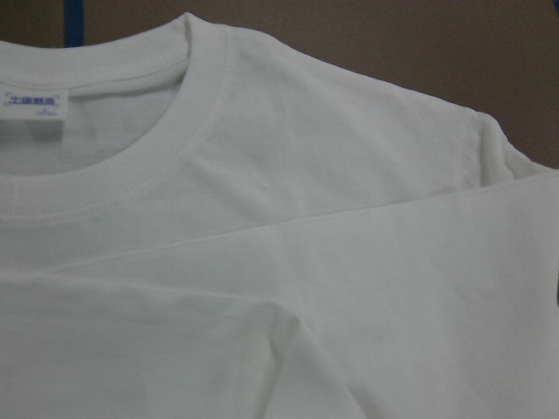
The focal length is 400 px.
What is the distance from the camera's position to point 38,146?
0.199 metres

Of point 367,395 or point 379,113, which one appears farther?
point 379,113

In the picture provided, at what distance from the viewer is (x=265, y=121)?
0.785 ft

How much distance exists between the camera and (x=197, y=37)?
9.56 inches

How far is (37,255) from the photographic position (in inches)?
7.23

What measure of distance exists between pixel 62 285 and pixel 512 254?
236mm

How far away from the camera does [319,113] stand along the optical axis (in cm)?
25.2

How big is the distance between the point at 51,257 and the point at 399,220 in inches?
7.31

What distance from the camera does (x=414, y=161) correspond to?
0.260 meters

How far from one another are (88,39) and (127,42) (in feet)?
0.066

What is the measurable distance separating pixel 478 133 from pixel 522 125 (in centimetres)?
5.3

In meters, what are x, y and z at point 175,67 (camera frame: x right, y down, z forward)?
(-0.061, -0.081, 0.234)

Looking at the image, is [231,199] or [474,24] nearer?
[231,199]

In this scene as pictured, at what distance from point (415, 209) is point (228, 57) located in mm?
147

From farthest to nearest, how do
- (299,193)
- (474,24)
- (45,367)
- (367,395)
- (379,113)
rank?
(474,24) > (379,113) > (299,193) > (367,395) > (45,367)

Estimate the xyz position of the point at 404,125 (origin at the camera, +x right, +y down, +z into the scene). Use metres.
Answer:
(0.082, -0.055, 0.268)

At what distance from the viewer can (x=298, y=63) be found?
0.259 meters

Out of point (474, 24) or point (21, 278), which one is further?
point (474, 24)

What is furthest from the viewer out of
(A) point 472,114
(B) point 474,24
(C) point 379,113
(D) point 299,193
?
(B) point 474,24

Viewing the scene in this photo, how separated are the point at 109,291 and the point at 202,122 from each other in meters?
0.102

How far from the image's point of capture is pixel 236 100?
0.781 feet

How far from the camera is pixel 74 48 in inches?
8.64

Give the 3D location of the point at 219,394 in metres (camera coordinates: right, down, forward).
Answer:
(-0.028, 0.086, 0.186)
